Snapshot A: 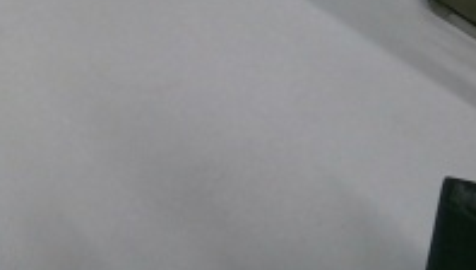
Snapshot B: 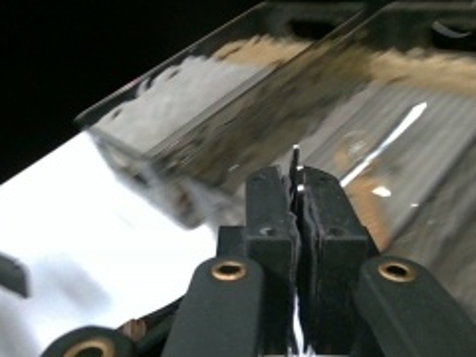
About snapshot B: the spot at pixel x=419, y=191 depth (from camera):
11.9 in
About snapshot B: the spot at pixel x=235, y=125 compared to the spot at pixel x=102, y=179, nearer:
the spot at pixel x=235, y=125
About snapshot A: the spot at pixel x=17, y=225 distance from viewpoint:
5.1 in
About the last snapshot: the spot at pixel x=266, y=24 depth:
20.6 in
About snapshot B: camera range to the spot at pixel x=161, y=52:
45.3 in
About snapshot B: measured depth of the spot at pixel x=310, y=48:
14.6 in
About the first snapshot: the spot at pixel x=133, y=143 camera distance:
6.0 in
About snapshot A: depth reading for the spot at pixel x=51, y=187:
5.5 in
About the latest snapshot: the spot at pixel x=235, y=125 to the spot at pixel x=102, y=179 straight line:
7.7 in
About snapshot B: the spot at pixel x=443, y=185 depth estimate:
8.0 in
